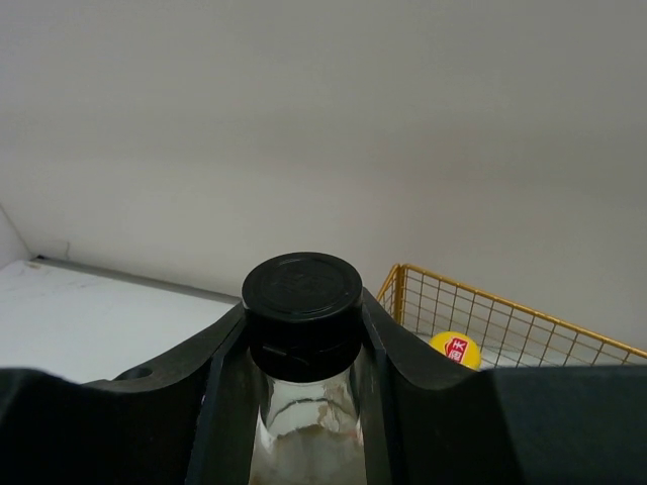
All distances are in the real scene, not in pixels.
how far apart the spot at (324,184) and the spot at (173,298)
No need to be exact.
13 in.
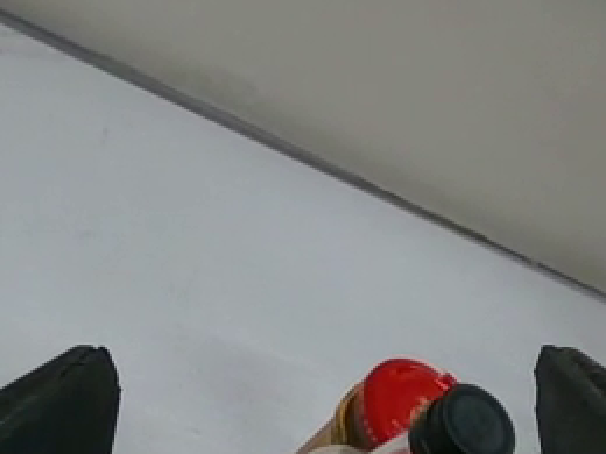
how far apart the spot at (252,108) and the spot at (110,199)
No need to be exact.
7 in.
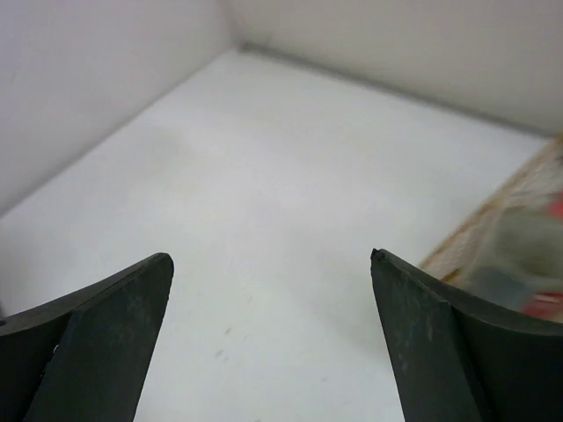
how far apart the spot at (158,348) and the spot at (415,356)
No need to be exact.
16 in.
